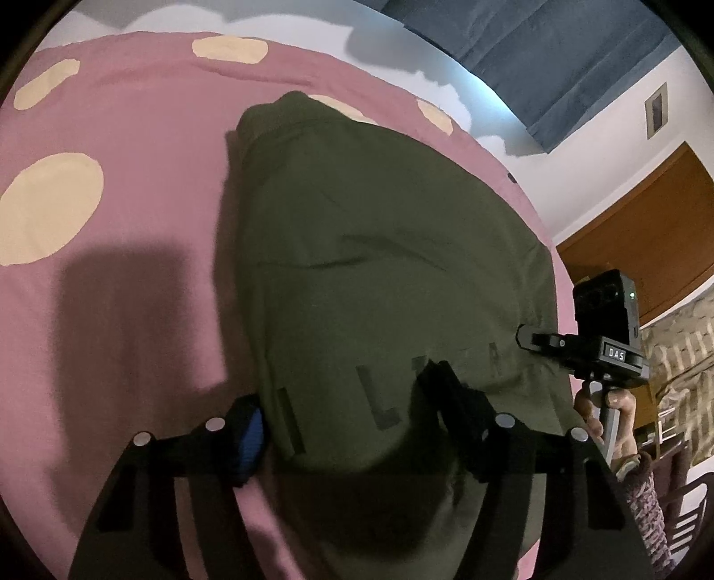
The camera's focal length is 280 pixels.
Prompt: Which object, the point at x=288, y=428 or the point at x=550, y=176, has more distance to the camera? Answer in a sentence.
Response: Between the point at x=288, y=428 and the point at x=550, y=176, the object deeper in the scene is the point at x=550, y=176.

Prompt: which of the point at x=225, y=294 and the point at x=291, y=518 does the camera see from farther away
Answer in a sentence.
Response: Checking the point at x=225, y=294 against the point at x=291, y=518, the farther from the camera turns out to be the point at x=225, y=294.

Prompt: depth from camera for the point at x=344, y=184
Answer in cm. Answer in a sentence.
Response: Looking through the camera, the point at x=344, y=184 is about 14.3 centimeters away.

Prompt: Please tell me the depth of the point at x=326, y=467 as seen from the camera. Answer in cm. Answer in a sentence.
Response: Relative to the camera, the point at x=326, y=467 sits at a depth of 7.6 centimeters.

